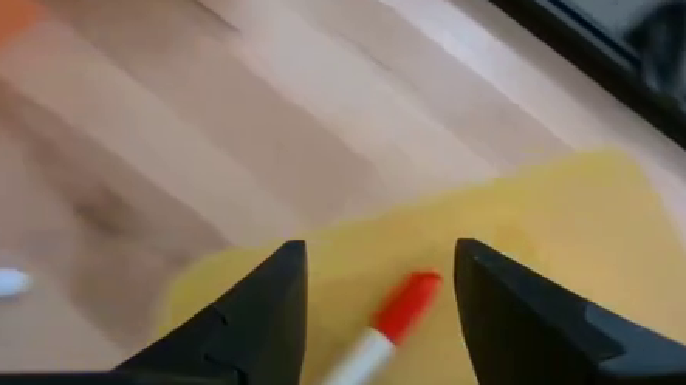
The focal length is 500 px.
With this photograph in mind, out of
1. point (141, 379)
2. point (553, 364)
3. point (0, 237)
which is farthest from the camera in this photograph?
point (0, 237)

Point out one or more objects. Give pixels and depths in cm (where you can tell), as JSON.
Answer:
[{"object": "red cap", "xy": [408, 303], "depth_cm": 21.6}, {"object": "yellow bin", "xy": [516, 254]}]

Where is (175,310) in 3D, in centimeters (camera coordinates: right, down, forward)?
(-6.7, 4.7, 20.4)

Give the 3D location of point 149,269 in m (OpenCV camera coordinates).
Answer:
(-0.079, 0.032, 0.207)

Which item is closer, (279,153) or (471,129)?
(279,153)

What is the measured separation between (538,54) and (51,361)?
11.35 inches

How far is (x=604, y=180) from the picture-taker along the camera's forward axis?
27.5cm

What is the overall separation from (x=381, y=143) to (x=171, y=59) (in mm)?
111

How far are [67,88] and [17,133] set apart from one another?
29 mm

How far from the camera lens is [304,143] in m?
0.243

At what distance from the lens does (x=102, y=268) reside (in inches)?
8.00

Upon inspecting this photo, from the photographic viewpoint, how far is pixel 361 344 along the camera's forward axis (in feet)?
0.669

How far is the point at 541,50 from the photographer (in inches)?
11.79

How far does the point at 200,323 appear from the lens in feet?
0.226

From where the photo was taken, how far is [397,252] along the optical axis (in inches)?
9.20

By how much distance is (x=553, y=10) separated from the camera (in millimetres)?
292

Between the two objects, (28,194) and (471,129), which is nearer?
(28,194)

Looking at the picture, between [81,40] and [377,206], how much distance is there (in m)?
0.160
